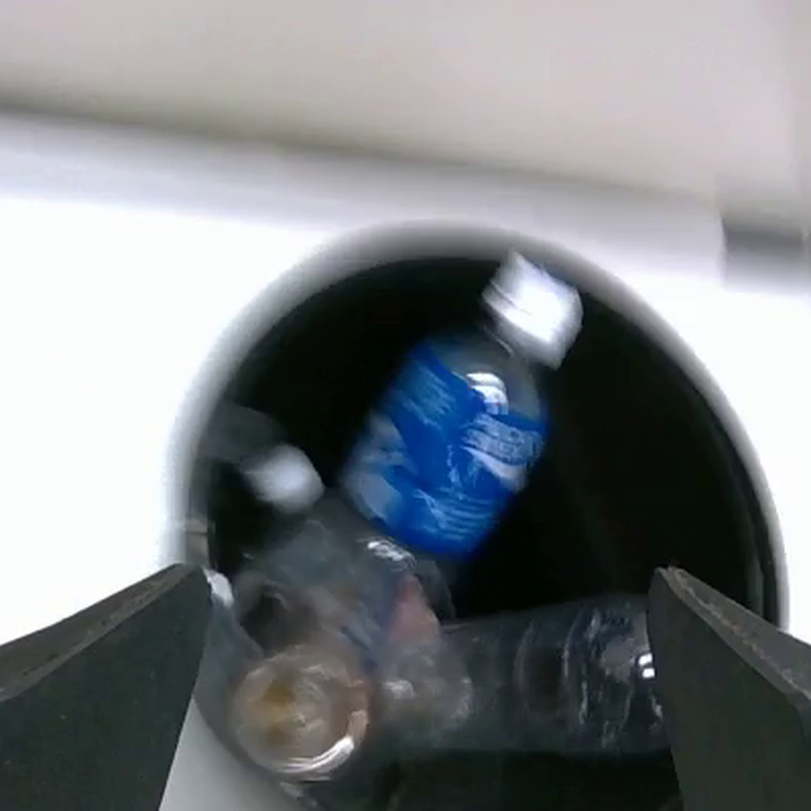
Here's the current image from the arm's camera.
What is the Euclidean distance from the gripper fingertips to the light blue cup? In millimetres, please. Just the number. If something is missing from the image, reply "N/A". N/A
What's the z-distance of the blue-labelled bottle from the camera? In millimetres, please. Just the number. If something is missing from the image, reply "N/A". 336
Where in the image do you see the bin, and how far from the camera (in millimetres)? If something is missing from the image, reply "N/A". 681,478, 367 millimetres
